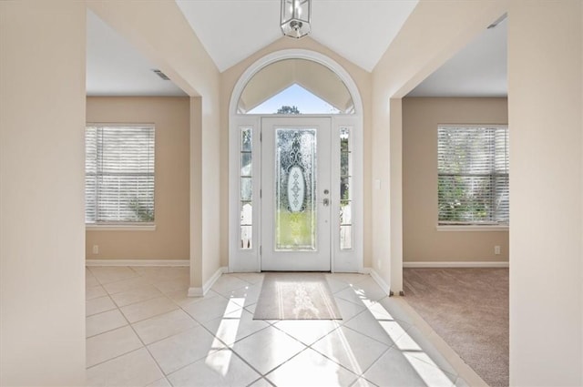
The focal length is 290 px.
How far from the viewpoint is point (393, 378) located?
1875mm

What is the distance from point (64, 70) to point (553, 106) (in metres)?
2.19

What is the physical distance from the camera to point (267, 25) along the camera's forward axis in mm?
3488

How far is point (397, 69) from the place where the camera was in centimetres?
306

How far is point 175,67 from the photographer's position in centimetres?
255

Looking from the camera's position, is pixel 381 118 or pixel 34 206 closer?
pixel 34 206

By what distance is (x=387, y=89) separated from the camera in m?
3.37

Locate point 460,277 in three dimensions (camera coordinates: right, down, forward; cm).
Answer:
(231, 114, 396)

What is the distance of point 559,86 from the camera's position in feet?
4.04

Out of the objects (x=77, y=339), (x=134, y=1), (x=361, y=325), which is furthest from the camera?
(x=361, y=325)

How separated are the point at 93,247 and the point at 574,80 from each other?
5.53 metres

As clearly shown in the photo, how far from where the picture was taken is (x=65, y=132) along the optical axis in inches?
52.6

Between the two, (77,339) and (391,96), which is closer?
(77,339)

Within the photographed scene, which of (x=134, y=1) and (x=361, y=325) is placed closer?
(x=134, y=1)

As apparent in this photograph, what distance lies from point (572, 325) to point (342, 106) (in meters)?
3.47

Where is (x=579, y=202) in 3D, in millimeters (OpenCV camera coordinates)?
(1132, 36, 1137)

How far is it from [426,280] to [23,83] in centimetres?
423

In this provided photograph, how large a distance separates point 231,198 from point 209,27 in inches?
81.7

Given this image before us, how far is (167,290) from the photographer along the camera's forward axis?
11.4ft

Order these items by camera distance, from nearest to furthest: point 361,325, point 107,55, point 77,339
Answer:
point 77,339, point 361,325, point 107,55

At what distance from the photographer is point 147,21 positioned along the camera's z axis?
204 cm

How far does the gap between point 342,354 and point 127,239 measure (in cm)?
383

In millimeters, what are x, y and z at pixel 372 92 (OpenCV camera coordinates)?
(1121, -1406, 4027)
